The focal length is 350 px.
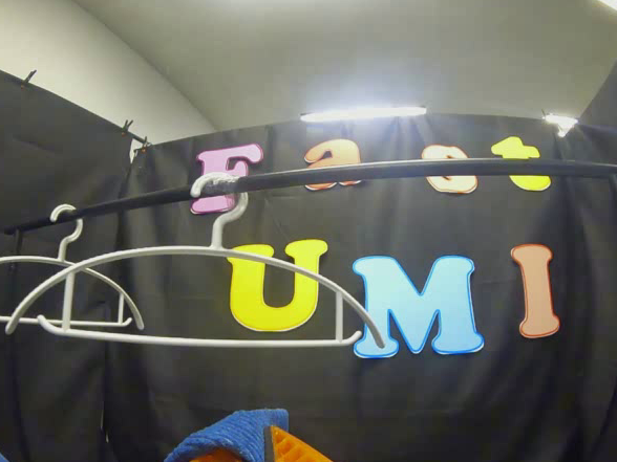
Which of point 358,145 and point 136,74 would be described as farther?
point 136,74

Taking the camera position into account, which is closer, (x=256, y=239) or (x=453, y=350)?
(x=453, y=350)

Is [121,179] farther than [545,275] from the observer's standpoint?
Yes

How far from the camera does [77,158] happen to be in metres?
1.061

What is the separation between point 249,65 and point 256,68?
0.072 meters

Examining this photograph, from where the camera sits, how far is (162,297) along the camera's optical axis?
976 mm

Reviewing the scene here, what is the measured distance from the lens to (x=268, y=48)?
2257mm

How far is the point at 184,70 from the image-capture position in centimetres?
242.9

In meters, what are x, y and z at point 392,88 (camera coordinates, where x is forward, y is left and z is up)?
(2.670, -0.775, 1.432)

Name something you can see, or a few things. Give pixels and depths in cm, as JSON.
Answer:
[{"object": "black rail", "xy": [339, 173], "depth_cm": 29.8}]

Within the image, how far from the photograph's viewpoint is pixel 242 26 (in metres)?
2.012

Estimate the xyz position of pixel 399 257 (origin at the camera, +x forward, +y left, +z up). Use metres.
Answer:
(0.911, -0.253, -0.076)

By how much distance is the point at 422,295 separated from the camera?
83.2 centimetres

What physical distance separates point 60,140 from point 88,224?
16.23 inches

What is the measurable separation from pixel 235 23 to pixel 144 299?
87.34 inches

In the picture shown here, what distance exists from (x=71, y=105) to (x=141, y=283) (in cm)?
92.9

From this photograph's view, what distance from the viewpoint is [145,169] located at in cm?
127.6

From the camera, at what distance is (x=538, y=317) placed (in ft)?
2.414
